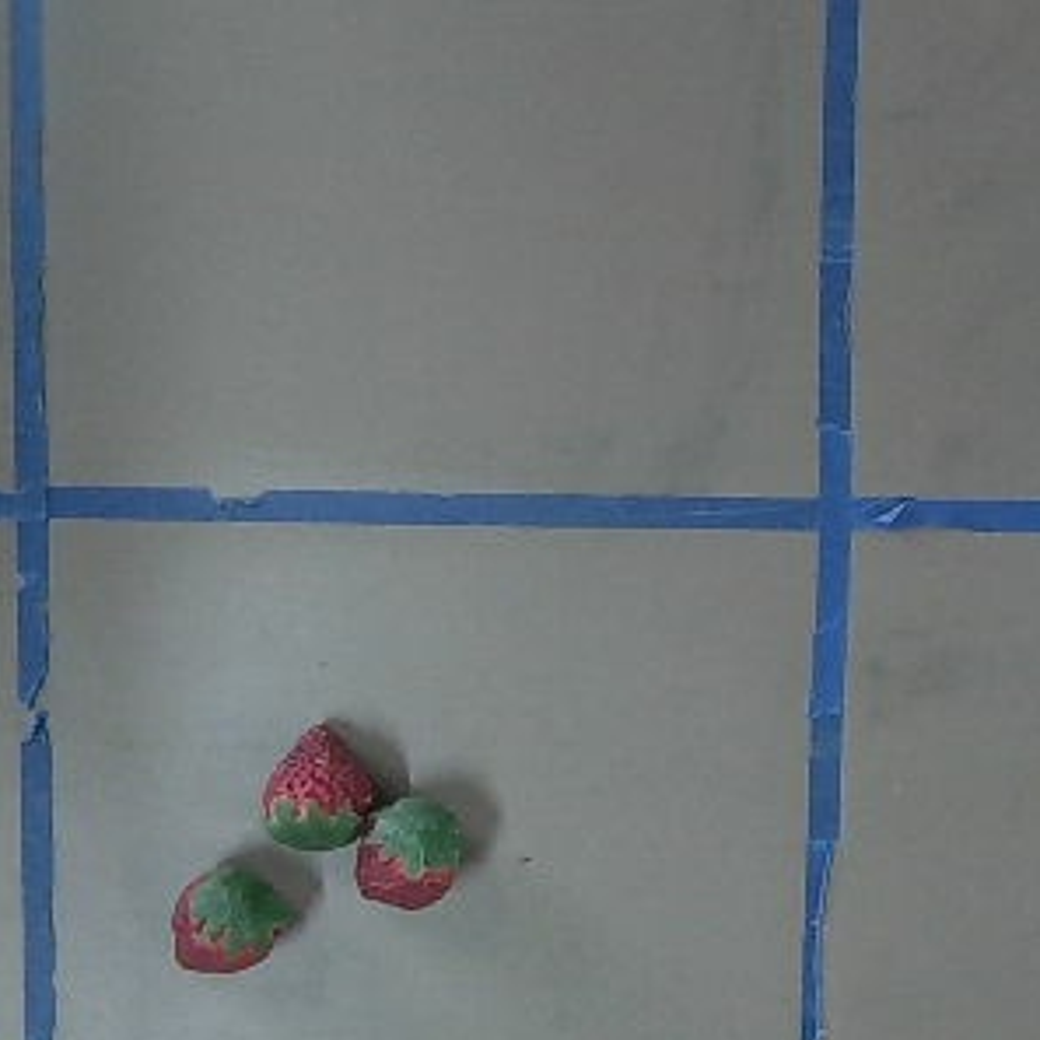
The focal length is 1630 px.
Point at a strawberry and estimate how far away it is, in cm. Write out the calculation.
Pixel: (320, 796)
Edge pixels: (275, 839), (354, 760)
Apparent span = sqrt((354 - 275)^2 + (839 - 760)^2) = 112 px
Actual span ≈ 3.2 cm
Distance from the camera = focal length * actual span / apparent span = 1630 * 3.2 / 112 = 46.6 cm
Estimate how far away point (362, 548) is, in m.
0.497
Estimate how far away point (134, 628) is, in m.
0.498
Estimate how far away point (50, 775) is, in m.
0.502
